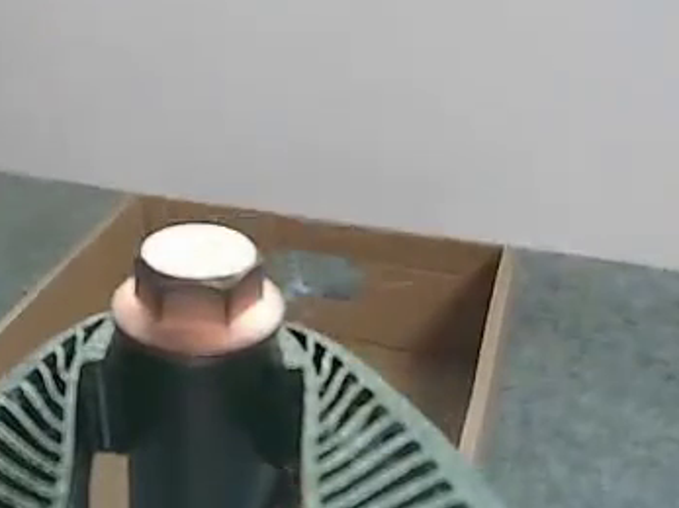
how far away is the spot at (200,49) from the camera in this shot
A: 495 mm B: 2817 mm C: 1577 mm D: 883 mm
=> A: 495 mm
depth from camera for the cardboard box near (415,311)
A: 424 mm B: 1021 mm C: 658 mm D: 273 mm
=> A: 424 mm
Along the viewing direction, how far away is the spot at (499,135)?
A: 472 mm B: 922 mm C: 1800 mm
=> A: 472 mm
From this vantage point, how far off is the spot at (112,127)?
A: 363 mm B: 544 mm
=> B: 544 mm
Between the spot at (499,135) and the cardboard box near (415,311), how far is it?
A: 114 mm B: 66 mm C: 196 mm D: 39 mm
=> A: 114 mm
How far are the spot at (112,127) and the spot at (200,49) from each other?
A: 139 mm B: 88 mm
=> B: 88 mm
What is the distance between the camera and the spot at (623,83)?
A: 1212 mm B: 437 mm C: 728 mm D: 2020 mm
=> B: 437 mm
Could you check which is nearer to the camera, the spot at (362,294) or the spot at (130,432)?
A: the spot at (130,432) B: the spot at (362,294)
=> A: the spot at (130,432)
